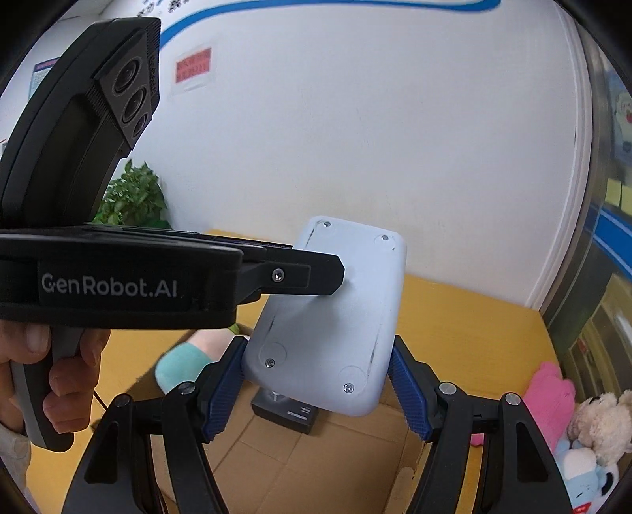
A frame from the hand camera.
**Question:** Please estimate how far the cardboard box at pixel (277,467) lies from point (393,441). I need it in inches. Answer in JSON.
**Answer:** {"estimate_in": 7.5}

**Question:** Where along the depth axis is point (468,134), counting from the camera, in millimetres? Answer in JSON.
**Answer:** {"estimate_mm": 472}

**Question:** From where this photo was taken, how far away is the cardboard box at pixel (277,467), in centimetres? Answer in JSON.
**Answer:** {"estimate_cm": 27.9}

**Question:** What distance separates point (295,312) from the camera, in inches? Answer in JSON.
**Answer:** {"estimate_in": 4.6}

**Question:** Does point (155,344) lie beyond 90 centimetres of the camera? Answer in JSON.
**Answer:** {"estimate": false}

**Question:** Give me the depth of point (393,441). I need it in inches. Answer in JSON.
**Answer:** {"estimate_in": 12.5}

